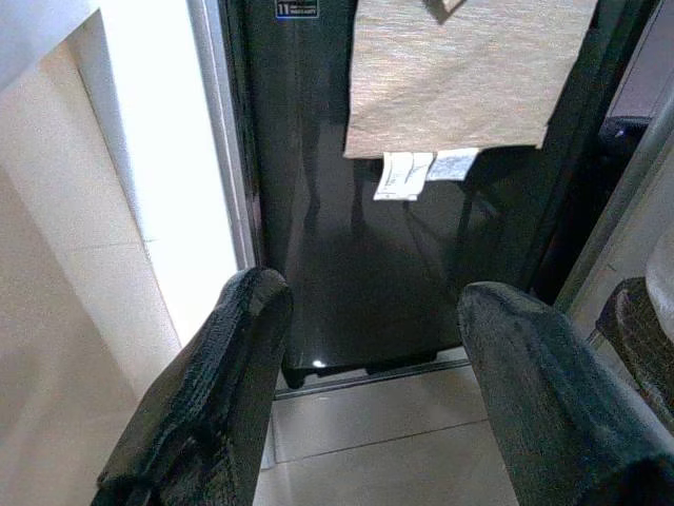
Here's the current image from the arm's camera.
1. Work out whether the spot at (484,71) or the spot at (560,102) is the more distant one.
the spot at (560,102)
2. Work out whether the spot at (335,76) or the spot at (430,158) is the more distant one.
the spot at (430,158)
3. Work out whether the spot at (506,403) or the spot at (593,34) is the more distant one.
the spot at (593,34)
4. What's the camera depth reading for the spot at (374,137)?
about 51.3 cm
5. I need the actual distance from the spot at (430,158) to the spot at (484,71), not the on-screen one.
about 11.8 cm
